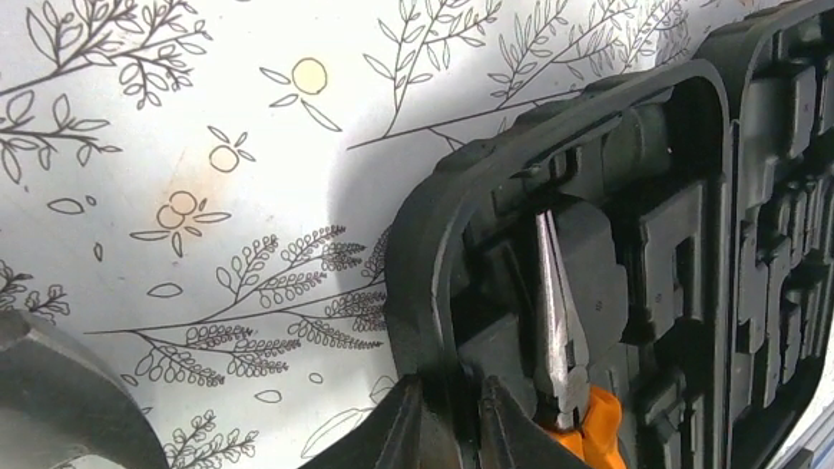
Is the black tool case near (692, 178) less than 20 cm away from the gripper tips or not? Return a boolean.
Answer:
True
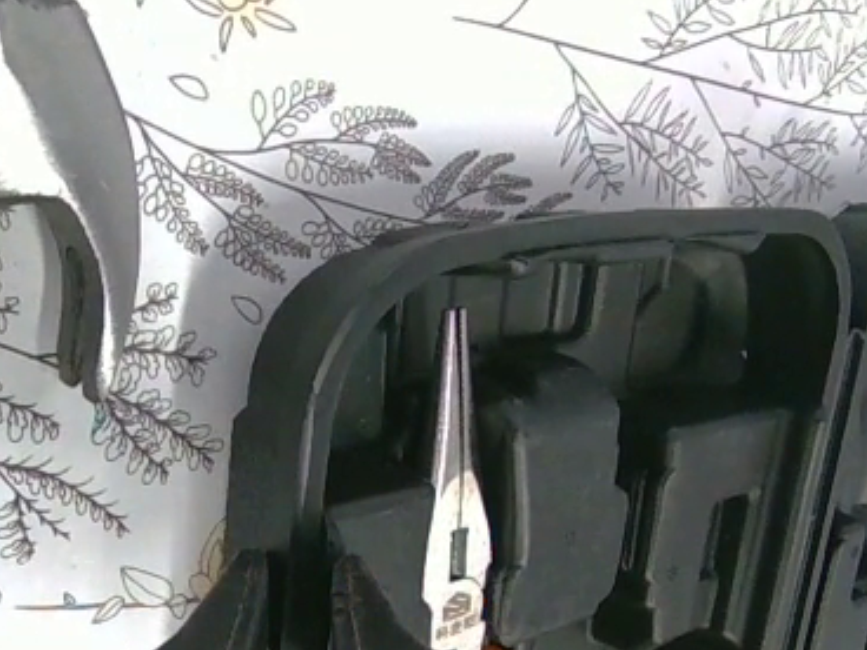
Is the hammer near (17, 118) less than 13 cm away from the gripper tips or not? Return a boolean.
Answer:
True
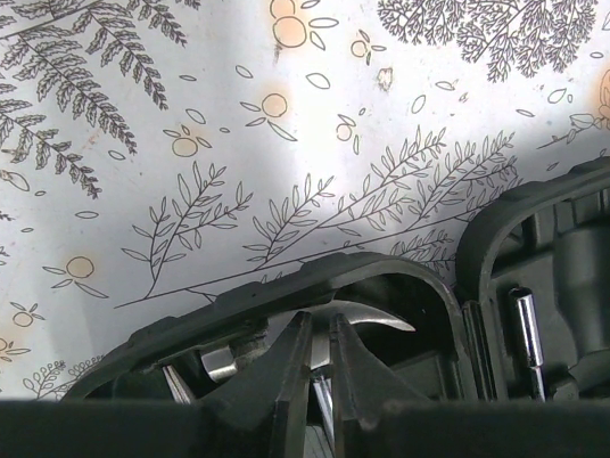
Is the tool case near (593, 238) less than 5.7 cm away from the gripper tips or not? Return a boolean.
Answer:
False
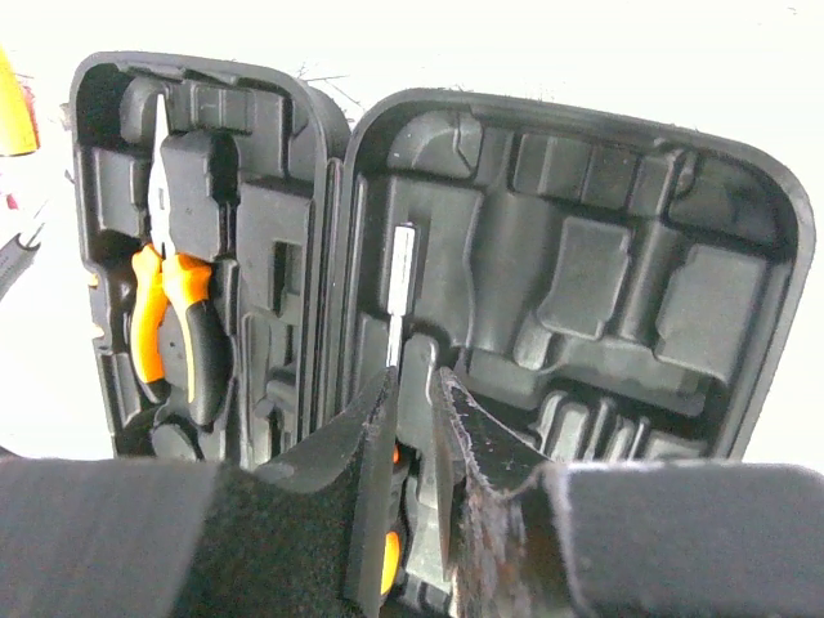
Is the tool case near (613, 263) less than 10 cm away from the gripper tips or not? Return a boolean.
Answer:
True
